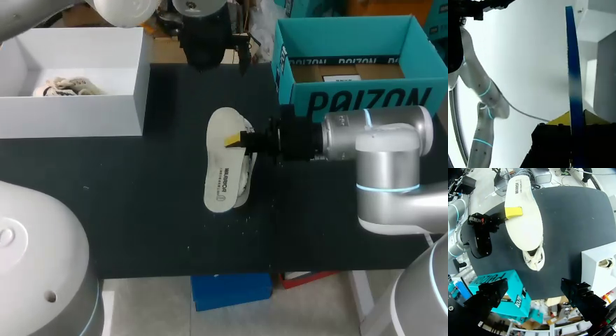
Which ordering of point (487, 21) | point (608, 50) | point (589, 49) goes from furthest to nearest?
1. point (487, 21)
2. point (589, 49)
3. point (608, 50)

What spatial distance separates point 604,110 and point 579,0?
59.3 centimetres

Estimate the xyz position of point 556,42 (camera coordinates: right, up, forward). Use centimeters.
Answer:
(27.0, 47.6, 147.3)

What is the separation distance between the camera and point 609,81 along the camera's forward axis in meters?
0.450

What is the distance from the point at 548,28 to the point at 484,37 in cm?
86.3

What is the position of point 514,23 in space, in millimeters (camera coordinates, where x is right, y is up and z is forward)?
(-265, 729, 1546)

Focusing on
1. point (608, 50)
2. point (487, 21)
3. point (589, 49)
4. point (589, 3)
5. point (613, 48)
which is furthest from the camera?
point (487, 21)

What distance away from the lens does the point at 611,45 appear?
0.425 metres

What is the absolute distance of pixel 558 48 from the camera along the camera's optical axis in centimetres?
147.6

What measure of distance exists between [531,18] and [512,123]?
132.4cm

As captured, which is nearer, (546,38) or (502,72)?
(546,38)

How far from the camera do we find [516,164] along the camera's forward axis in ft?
5.922

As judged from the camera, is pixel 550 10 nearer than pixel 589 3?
No

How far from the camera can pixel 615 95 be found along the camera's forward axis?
1.269ft

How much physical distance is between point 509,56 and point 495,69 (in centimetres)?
25.3

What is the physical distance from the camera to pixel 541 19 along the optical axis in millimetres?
1474

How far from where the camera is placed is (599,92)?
573 mm

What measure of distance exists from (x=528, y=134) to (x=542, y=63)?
0.919 metres

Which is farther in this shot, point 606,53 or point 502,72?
point 502,72

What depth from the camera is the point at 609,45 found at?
0.452 m

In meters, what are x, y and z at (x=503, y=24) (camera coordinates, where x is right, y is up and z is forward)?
(-0.411, 0.714, 1.577)

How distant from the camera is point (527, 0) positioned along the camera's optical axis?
1477 mm

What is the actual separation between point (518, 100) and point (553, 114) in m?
0.455
